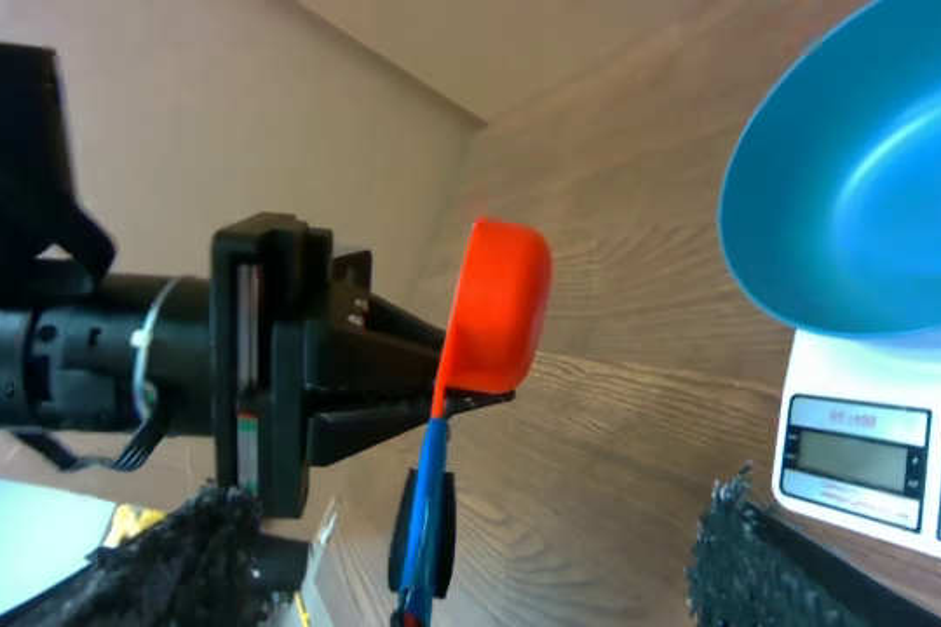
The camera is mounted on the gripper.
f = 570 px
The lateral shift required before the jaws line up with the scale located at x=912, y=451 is 0.196 m to the right.
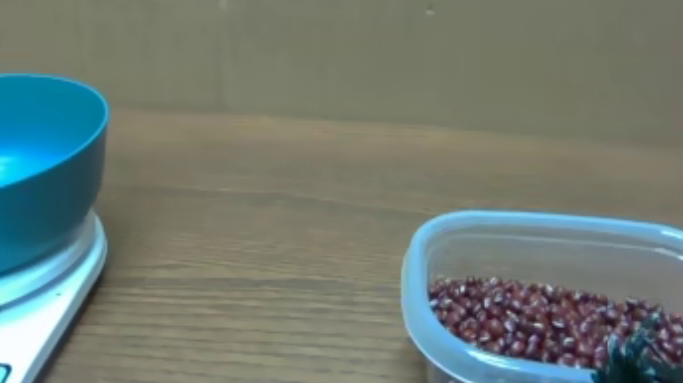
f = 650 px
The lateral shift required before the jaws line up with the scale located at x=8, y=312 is 0.147 m to the left.
